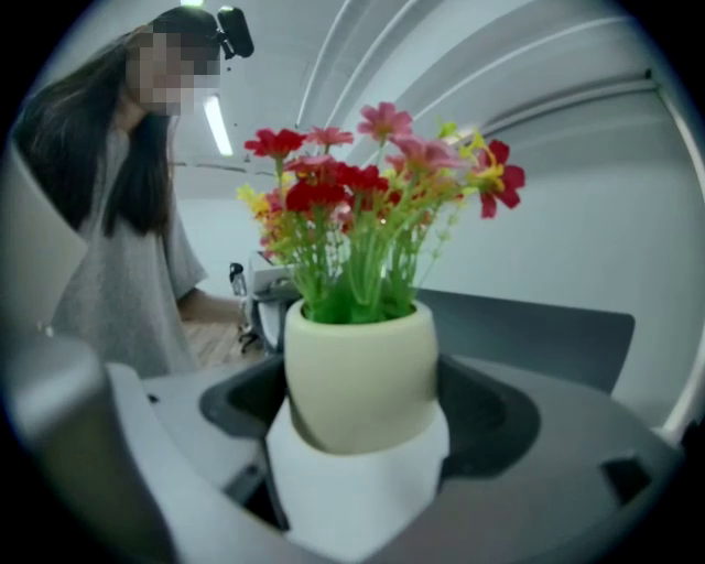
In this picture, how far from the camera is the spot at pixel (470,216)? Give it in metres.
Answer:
0.641m
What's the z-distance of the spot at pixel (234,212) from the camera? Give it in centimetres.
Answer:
274.8cm
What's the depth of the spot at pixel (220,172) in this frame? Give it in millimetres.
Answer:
2590mm
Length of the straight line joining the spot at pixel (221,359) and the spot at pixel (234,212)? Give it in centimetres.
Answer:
268.7cm
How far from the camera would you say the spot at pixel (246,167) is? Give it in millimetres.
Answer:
2673mm
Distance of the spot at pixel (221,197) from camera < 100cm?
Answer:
no
